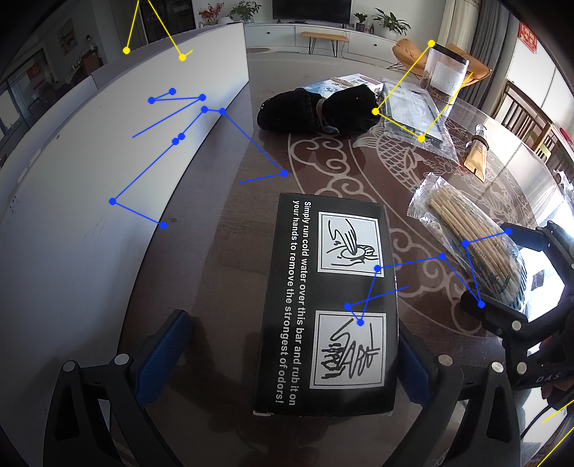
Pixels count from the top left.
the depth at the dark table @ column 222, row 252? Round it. About 13 cm.
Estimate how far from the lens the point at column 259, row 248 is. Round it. About 14 cm.
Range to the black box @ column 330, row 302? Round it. About 9 cm.
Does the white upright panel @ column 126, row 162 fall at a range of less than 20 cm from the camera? Yes.
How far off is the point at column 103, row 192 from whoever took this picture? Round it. About 8 cm.
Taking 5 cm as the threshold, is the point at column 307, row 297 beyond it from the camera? Yes.
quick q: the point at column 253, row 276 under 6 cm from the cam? No.
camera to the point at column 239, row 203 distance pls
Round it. About 15 cm.
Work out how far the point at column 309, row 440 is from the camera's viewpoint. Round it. About 9 cm.
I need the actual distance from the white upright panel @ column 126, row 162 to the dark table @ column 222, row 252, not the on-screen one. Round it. About 8 cm.
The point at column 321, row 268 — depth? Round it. About 9 cm.
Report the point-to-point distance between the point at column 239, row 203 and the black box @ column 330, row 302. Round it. About 10 cm.
